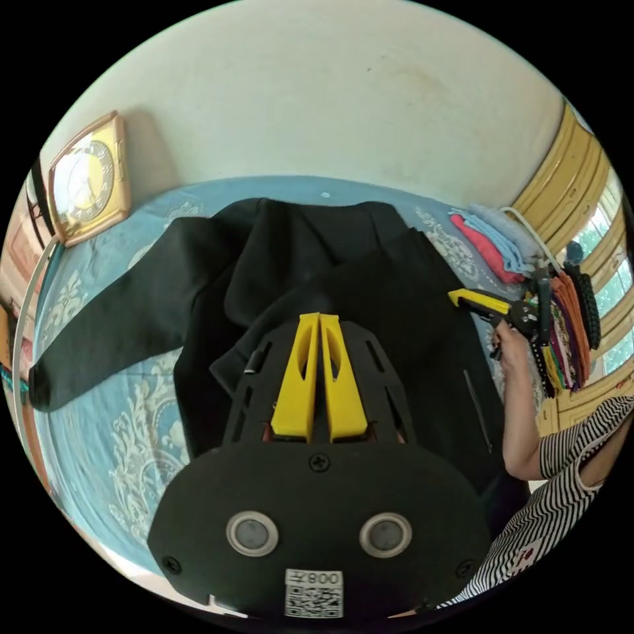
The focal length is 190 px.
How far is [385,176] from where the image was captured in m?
0.59

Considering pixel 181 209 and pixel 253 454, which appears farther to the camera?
pixel 181 209

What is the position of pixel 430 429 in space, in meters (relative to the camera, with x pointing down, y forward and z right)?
(0.181, 0.250, 0.190)

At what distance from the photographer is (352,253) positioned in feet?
1.04

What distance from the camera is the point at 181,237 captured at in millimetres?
253

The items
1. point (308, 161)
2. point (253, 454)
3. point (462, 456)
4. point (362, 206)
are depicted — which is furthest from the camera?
point (308, 161)

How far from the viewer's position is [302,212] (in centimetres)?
32.0

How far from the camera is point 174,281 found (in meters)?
0.24

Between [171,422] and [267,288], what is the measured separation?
248mm

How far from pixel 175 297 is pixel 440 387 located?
474 millimetres

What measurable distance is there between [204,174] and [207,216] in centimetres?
24.1

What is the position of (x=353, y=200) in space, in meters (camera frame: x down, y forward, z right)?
(-0.379, 0.496, 0.107)

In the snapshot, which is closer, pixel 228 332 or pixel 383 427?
pixel 383 427

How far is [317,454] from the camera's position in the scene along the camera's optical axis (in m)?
0.05

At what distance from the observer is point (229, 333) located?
0.24 m

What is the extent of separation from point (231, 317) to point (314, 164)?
60.3 centimetres

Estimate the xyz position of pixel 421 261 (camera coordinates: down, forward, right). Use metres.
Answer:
(-0.126, 0.336, 0.209)

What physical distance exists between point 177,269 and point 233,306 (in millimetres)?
128

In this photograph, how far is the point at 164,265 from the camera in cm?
24.4

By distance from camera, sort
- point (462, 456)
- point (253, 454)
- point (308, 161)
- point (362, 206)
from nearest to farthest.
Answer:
1. point (253, 454)
2. point (462, 456)
3. point (362, 206)
4. point (308, 161)

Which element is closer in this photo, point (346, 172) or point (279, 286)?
point (279, 286)

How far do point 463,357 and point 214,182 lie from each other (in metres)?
0.82

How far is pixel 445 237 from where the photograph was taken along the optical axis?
0.55m
